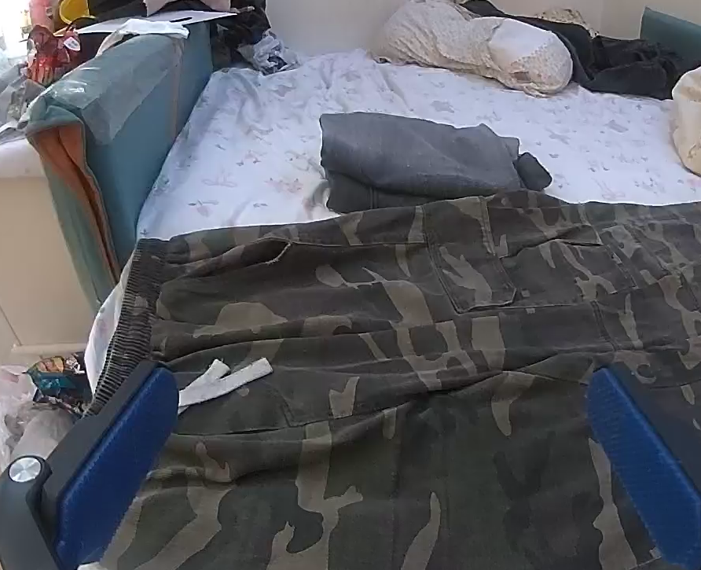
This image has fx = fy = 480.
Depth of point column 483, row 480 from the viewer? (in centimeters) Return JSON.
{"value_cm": 32.4}
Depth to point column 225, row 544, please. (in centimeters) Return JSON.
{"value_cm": 28.0}
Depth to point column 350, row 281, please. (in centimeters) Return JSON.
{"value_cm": 51.0}
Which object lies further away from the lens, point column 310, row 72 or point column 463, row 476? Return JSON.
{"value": "point column 310, row 72"}
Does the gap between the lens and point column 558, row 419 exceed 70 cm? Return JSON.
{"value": false}
